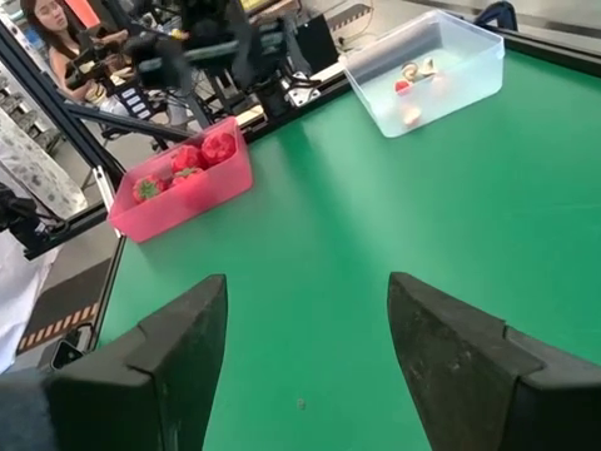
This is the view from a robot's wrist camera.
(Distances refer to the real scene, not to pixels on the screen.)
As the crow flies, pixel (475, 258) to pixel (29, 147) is 3842 mm.
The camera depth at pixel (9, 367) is 2208 mm.
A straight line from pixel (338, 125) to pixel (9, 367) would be 2486 mm long.
